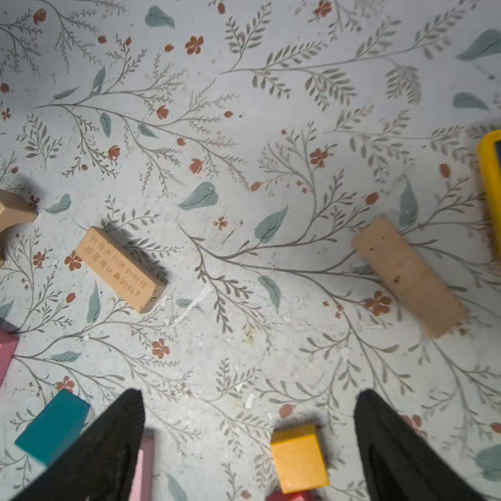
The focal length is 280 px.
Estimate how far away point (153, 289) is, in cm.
20.8
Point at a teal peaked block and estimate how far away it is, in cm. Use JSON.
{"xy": [51, 433], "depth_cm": 20.7}
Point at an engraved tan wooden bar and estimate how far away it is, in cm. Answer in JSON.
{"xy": [126, 275], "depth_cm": 21.4}
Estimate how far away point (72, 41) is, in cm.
26.6
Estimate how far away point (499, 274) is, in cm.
18.0
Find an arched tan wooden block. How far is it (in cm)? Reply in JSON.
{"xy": [1, 209], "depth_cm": 22.5}
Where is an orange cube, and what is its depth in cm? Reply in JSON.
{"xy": [293, 444], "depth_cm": 17.8}
